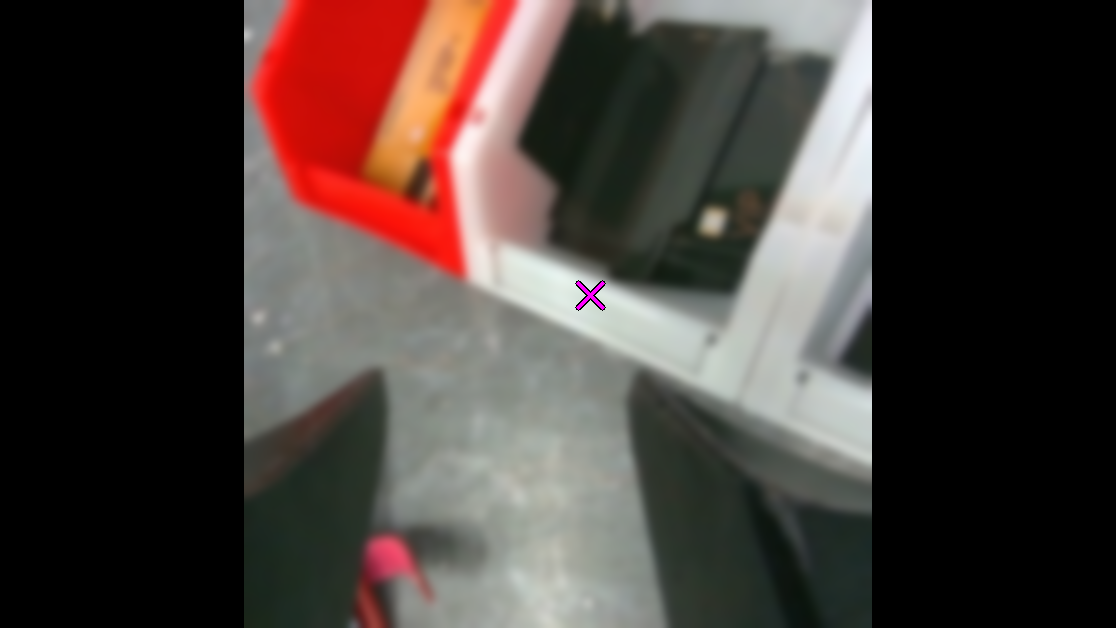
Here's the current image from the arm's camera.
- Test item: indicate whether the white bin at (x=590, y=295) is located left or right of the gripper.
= right
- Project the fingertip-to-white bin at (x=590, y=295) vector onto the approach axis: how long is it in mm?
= 58
